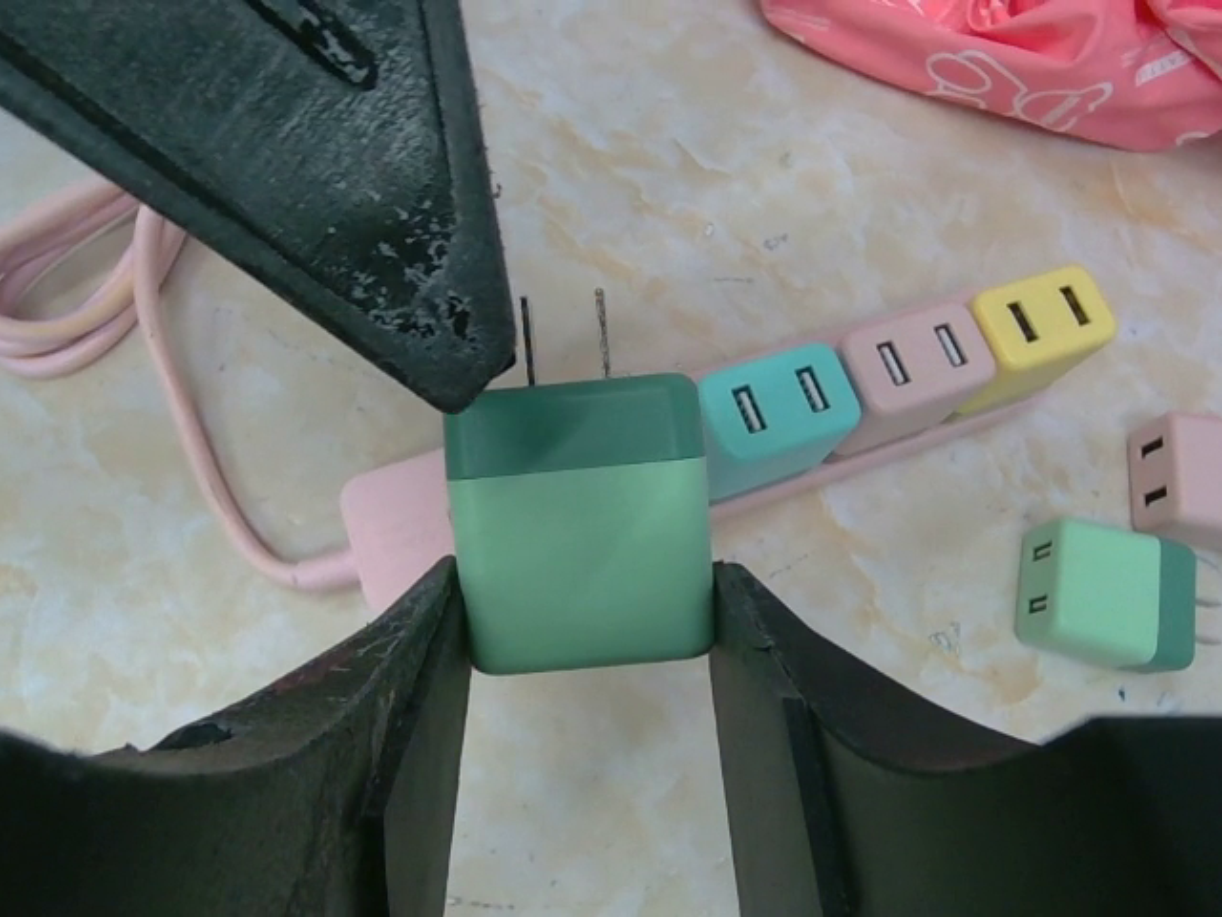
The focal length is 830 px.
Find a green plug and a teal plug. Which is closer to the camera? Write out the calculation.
Green plug: pixel (579, 514), depth ≈ 12.6 cm
Teal plug: pixel (1108, 577), depth ≈ 25.6 cm
Compare the depths: 12.6 < 25.6
Closer to the camera: green plug
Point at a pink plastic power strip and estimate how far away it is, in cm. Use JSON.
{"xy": [394, 497], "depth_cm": 23.7}
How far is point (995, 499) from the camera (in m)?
0.289
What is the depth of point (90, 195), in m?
0.269
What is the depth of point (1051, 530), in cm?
26.7
